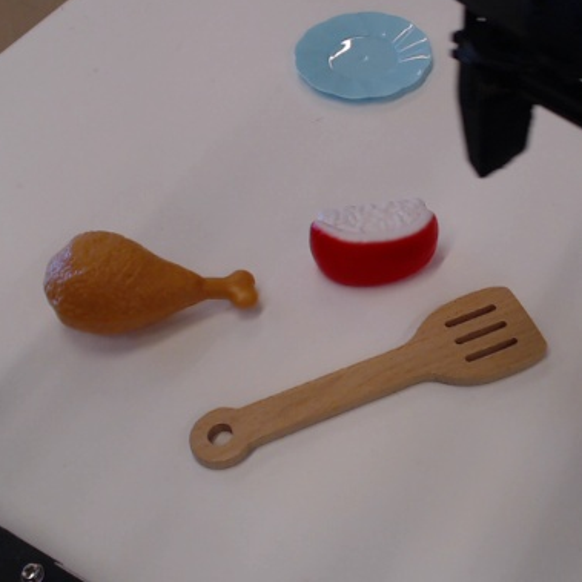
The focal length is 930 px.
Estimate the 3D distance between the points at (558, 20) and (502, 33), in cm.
3.8
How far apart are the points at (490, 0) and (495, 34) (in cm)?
1.2
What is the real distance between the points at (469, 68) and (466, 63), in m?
0.002
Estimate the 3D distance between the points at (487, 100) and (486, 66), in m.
0.014
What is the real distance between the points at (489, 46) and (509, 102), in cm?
2.6
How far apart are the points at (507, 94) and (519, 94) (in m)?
0.004
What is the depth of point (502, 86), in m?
0.322
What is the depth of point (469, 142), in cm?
33.8
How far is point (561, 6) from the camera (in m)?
0.274
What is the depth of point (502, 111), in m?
0.331
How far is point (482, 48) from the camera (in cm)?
31.2
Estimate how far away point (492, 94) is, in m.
0.320
